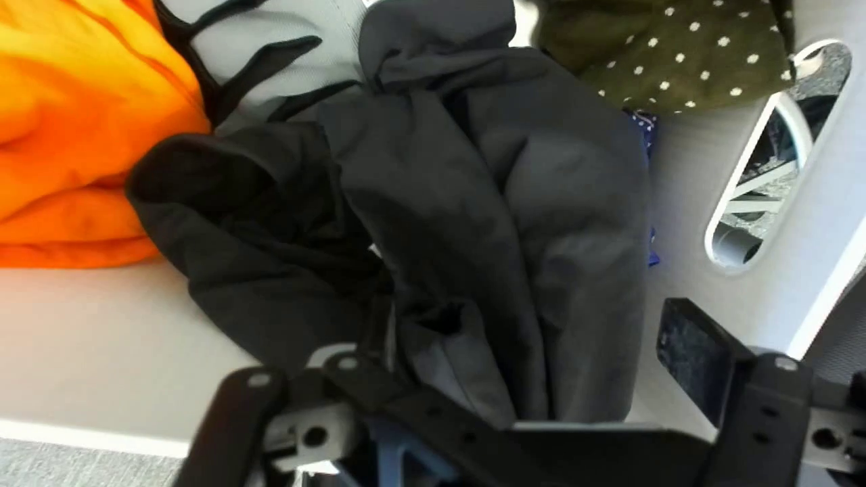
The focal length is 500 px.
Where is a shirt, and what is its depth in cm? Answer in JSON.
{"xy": [501, 203], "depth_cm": 19.5}
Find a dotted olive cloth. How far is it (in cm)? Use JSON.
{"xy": [676, 53], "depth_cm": 20.8}
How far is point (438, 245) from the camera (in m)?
0.197
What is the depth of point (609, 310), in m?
0.192
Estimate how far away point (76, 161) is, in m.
0.204
